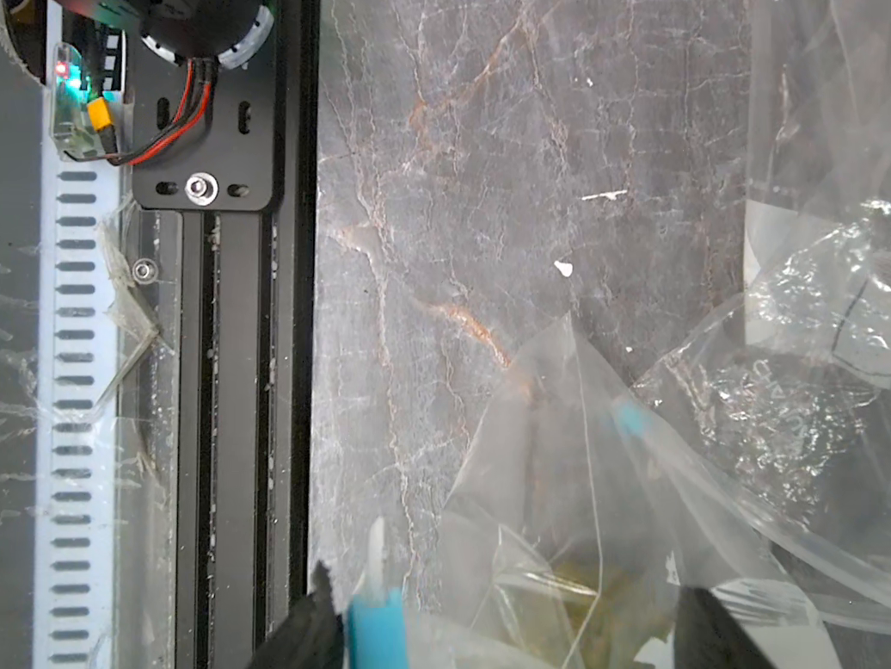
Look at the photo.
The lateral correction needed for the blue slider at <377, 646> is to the left.
